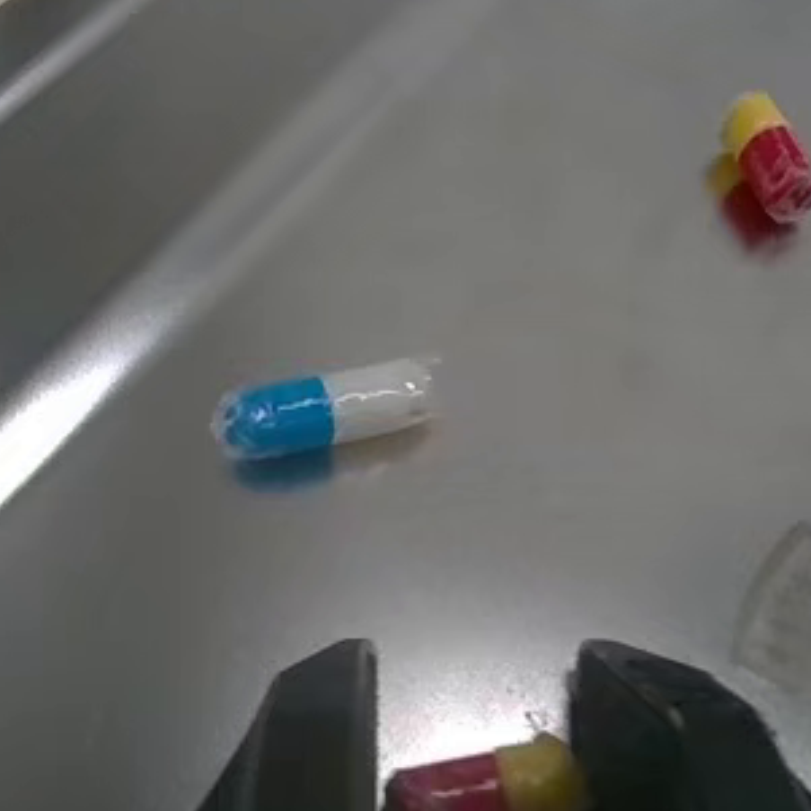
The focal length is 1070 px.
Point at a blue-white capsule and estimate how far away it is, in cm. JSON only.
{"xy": [300, 413], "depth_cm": 11.2}
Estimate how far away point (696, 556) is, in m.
0.110
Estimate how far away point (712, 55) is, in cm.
15.2
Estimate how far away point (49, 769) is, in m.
0.095
